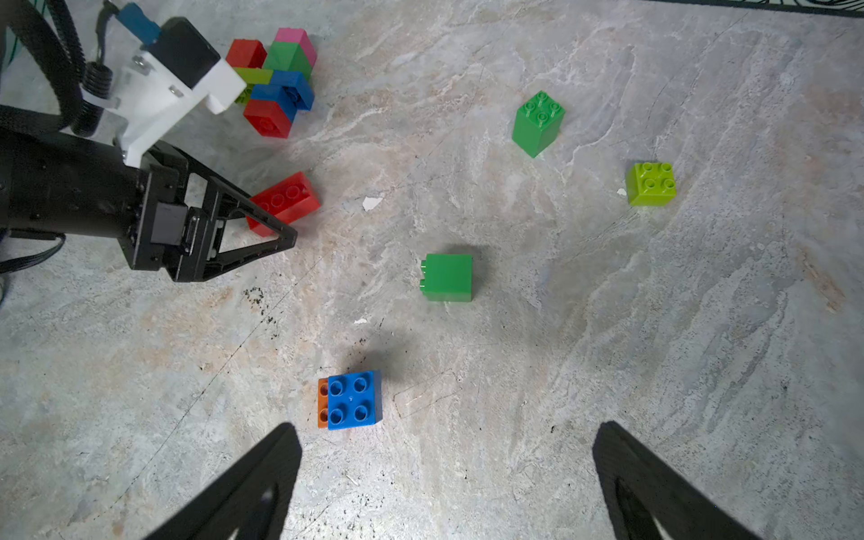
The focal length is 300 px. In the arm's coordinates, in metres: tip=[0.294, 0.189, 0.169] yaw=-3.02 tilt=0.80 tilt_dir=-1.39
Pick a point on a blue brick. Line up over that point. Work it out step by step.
Blue brick: at (354, 399)
Going straight down, the gripper lands at: (453, 404)
Error right in the image ≈ -0.066 m
Error up in the image ≈ 0.005 m
Image right, in the arm's axes = (cos(yaw), sin(yaw)) = (cos(-3.02), sin(-3.02)) = (-0.993, -0.121)
Image up, in the arm's axes = (-sin(yaw), cos(yaw)) = (0.121, -0.993)
Move = error right * image right + error up * image up = -0.066 * (-0.993, -0.121) + 0.005 * (0.121, -0.993) = (0.066, 0.003) m
Goal = tip + move = (0.294, 0.189) + (0.066, 0.003) = (0.360, 0.192) m
Length of the move = sqrt(0.066^2 + 0.003^2) = 0.066 m
Lined up before the move (within 0.02 m)? 0.066 >= 0.02, so no
